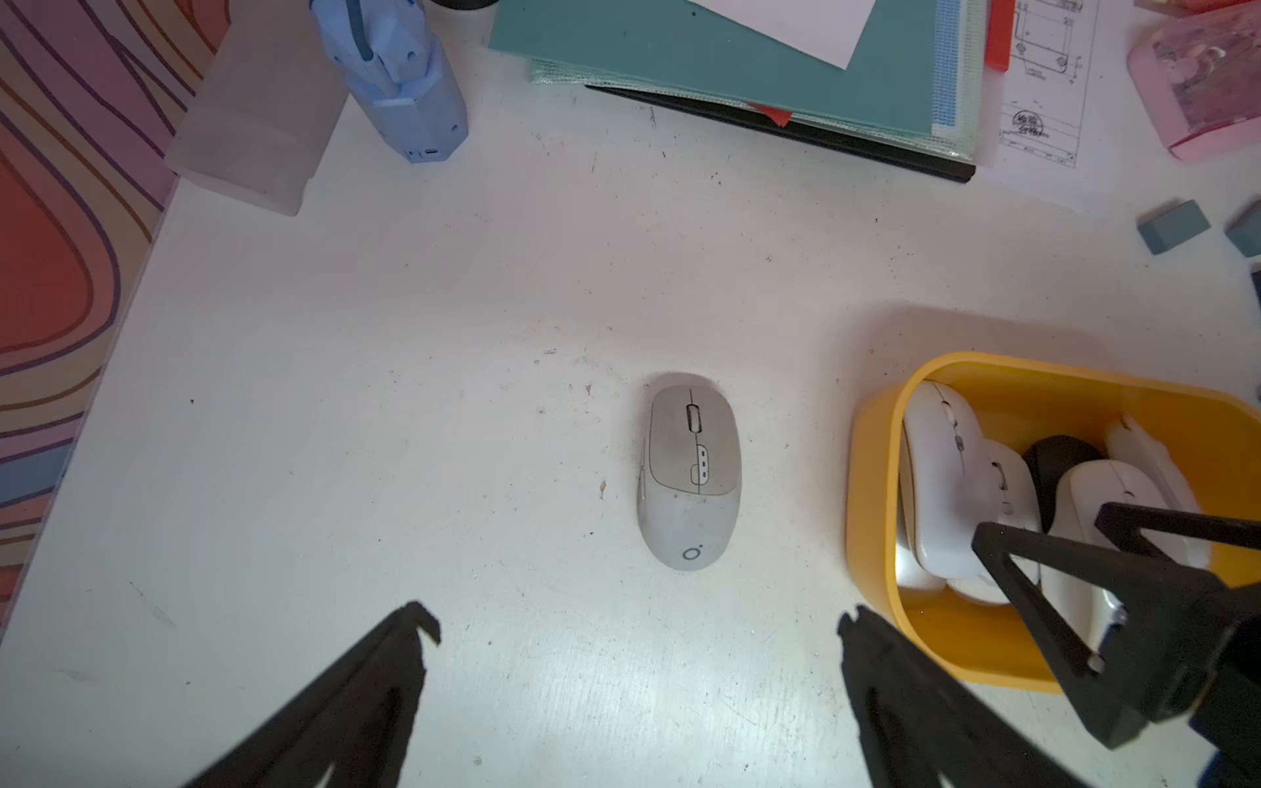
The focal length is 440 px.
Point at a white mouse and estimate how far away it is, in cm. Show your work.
Location: (689, 471)
Edge pixels: (640, 474), (740, 480)
Apparent span = √((740 - 640)² + (480 - 474)²) = 100 px
Real span ≈ 6.1 cm
Depth = focal length × real span / apparent span = 440 × 6.1 / 100 = 26.8 cm
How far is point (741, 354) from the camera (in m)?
0.310
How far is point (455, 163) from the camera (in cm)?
31.7
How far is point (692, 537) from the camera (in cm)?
26.4
